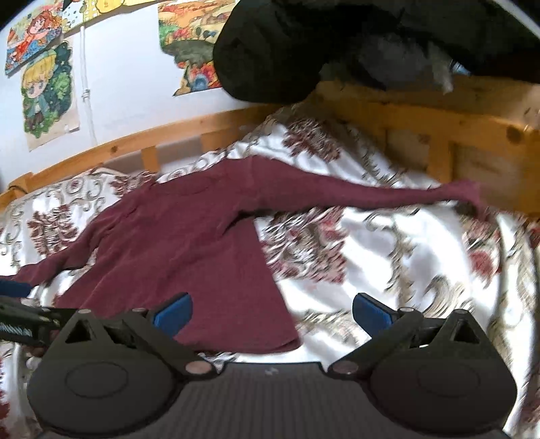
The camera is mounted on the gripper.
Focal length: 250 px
### Please report how much more distance separates the camera from the point at (108, 61) than from the point at (213, 265).
1) 9.2 cm
2) 13.2 cm
3) 19.0 cm
3) 19.0 cm

### Find the distance between the wooden bed rail seen at (456, 122) and the camera.
1) 50.0 cm
2) 148.3 cm
3) 86.1 cm
4) 29.0 cm
4) 29.0 cm

### So how far away from us is the point at (226, 33) in this picture?
1) 19.0 cm
2) 85.6 cm
3) 181.4 cm
4) 40.4 cm
4) 40.4 cm

